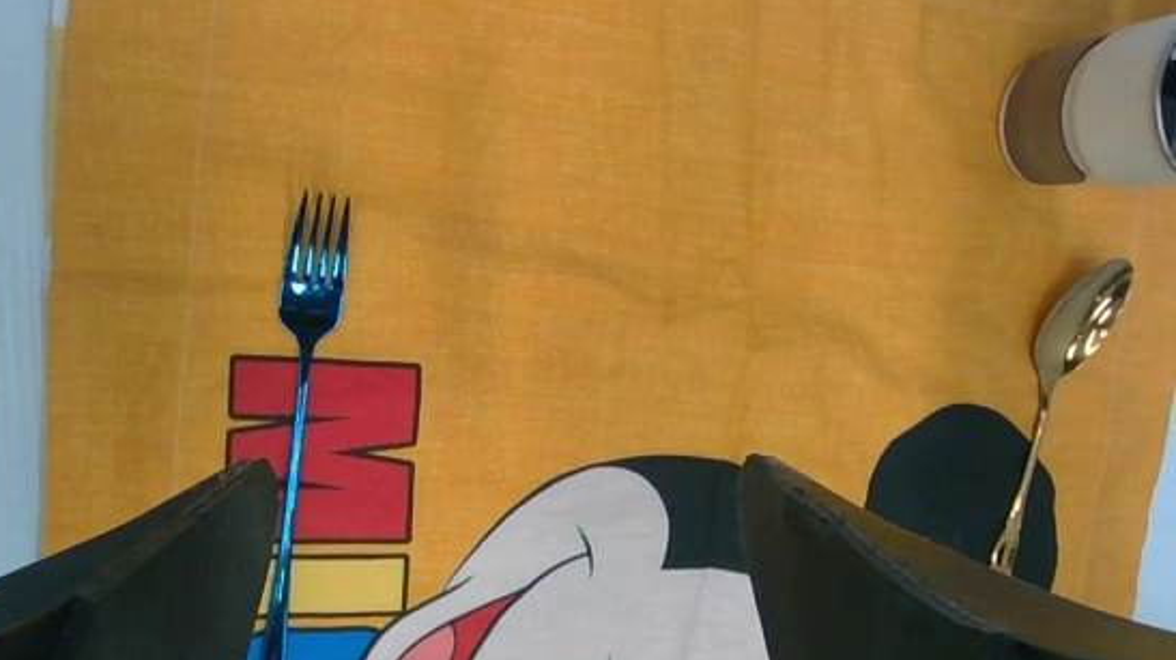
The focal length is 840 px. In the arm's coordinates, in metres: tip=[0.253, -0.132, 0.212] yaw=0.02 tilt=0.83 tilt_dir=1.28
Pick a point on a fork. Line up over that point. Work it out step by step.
Fork: pixel (319, 267)
Spot straight below the gripper: (358, 378)
Error right in the picture ≈ -0.015 m
Error up in the picture ≈ 0.044 m
Picture right, in the arm's axes = (cos(yaw), sin(yaw)) = (cos(0.02), sin(0.02)) = (1.000, 0.020)
Picture up, in the arm's axes = (-sin(yaw), cos(yaw)) = (-0.020, 1.000)
Move = error right * picture right + error up * picture up = -0.015 * (1.000, 0.020) + 0.044 * (-0.020, 1.000) = (-0.016, 0.044) m
New position = tip + move = (0.253, -0.132) + (-0.016, 0.044) = (0.237, -0.088) m
Length of the move = sqrt((-0.016)^2 + 0.044^2) = 0.047 m
Lined up already (within 0.02 m)? 0.047 >= 0.02, so no
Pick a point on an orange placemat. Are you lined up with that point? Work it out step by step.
Orange placemat: pixel (652, 112)
Spot straight below the gripper: (358, 378)
Error right in the picture ≈ 0.124 m
Error up in the picture ≈ 0.110 m
Picture right, in the arm's axes = (cos(yaw), sin(yaw)) = (cos(0.02), sin(0.02)) = (1.000, 0.020)
Picture up, in the arm's axes = (-sin(yaw), cos(yaw)) = (-0.020, 1.000)
Move = error right * picture right + error up * picture up = 0.124 * (1.000, 0.020) + 0.110 * (-0.020, 1.000) = (0.122, 0.112) m
New position = tip + move = (0.253, -0.132) + (0.122, 0.112) = (0.375, -0.020) m
Length of the move = sqrt(0.122^2 + 0.112^2) = 0.166 m
Lined up (within 0.02 m)? 0.166 >= 0.02, so no
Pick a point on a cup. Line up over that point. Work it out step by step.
Cup: pixel (1086, 112)
Spot straight below the gripper: (358, 378)
Error right in the picture ≈ 0.314 m
Error up in the picture ≈ 0.111 m
Picture right, in the arm's axes = (cos(yaw), sin(yaw)) = (cos(0.02), sin(0.02)) = (1.000, 0.020)
Picture up, in the arm's axes = (-sin(yaw), cos(yaw)) = (-0.020, 1.000)
Move = error right * picture right + error up * picture up = 0.314 * (1.000, 0.020) + 0.111 * (-0.020, 1.000) = (0.312, 0.117) m
New position = tip + move = (0.253, -0.132) + (0.312, 0.117) = (0.565, -0.015) m
Length of the move = sqrt(0.312^2 + 0.117^2) = 0.333 m
Lined up already (within 0.02 m)? 0.333 >= 0.02, so no
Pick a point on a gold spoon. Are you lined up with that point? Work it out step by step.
Gold spoon: pixel (1078, 325)
Spot straight below the gripper: (358, 378)
Error right in the picture ≈ 0.354 m
Error up in the picture ≈ 0.016 m
Picture right, in the arm's axes = (cos(yaw), sin(yaw)) = (cos(0.02), sin(0.02)) = (1.000, 0.020)
Picture up, in the arm's axes = (-sin(yaw), cos(yaw)) = (-0.020, 1.000)
Move = error right * picture right + error up * picture up = 0.354 * (1.000, 0.020) + 0.016 * (-0.020, 1.000) = (0.354, 0.023) m
New position = tip + move = (0.253, -0.132) + (0.354, 0.023) = (0.607, -0.109) m
Length of the move = sqrt(0.354^2 + 0.023^2) = 0.355 m
Lined up (within 0.02 m)? 0.355 >= 0.02, so no
